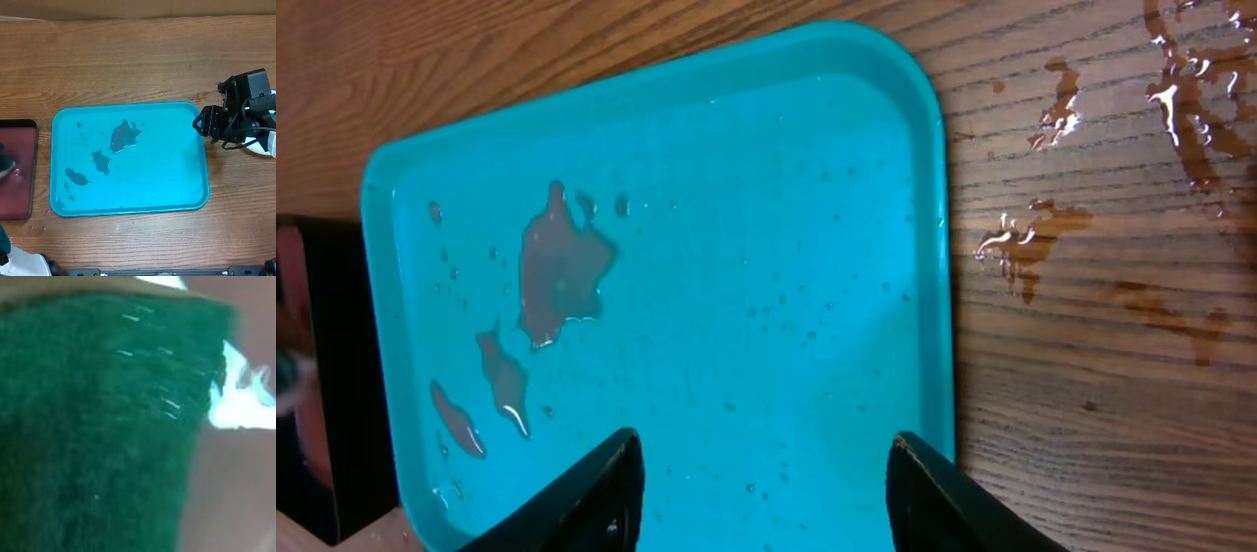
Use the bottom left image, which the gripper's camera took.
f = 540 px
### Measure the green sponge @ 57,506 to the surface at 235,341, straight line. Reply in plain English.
The real-world distance between the green sponge @ 57,506 and the surface at 235,341 is approximately 59 millimeters.

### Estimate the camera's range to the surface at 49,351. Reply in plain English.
The depth at the surface at 49,351 is 111 millimeters.

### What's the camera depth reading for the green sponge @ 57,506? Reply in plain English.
Seen from the camera, the green sponge @ 57,506 lies at a depth of 118 millimeters.

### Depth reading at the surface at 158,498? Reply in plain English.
In this image, the depth of the surface at 158,498 is roughly 145 millimeters.

